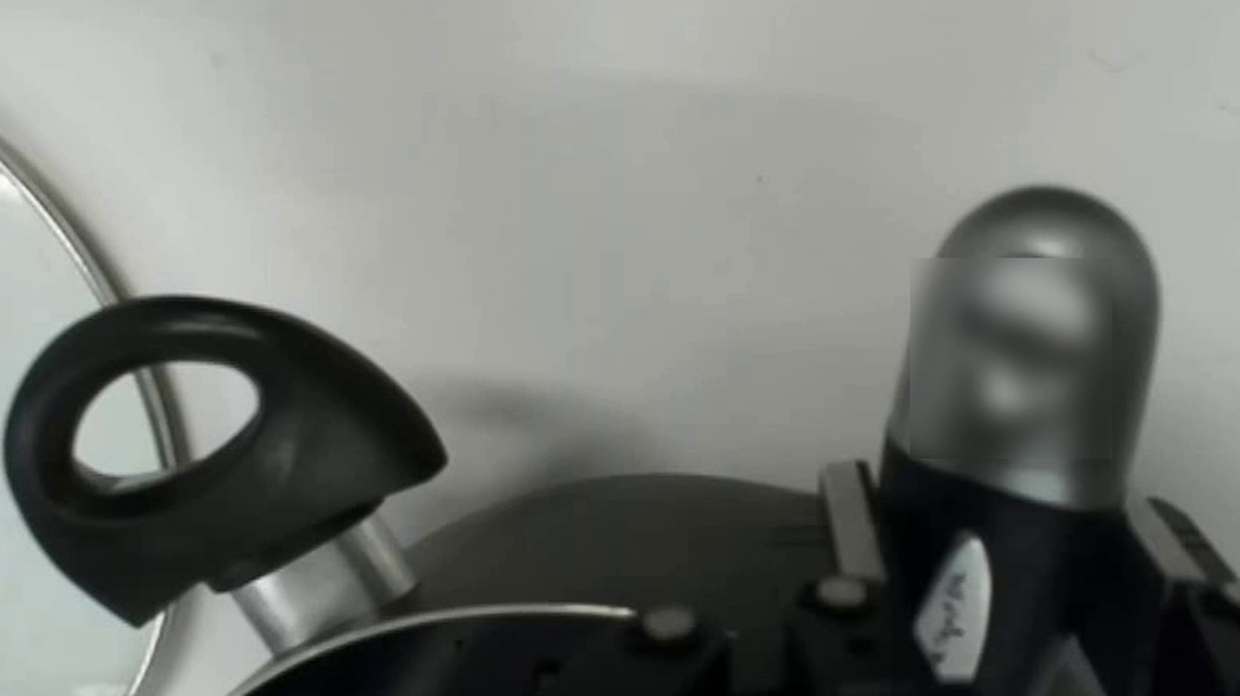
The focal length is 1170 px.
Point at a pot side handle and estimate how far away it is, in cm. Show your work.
Pixel: (227, 459)
Edges: (28, 527), (354, 349)
Size in pixels = √((354 - 28)² + (527 - 349)²) = 371 px
True size ≈ 7.4 cm
Distance = focal length · true size / size in pixels = 1170 · 7.4 / 371 = 23.3 cm
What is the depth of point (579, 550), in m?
0.234
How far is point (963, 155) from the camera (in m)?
0.287
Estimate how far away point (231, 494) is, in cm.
22.4
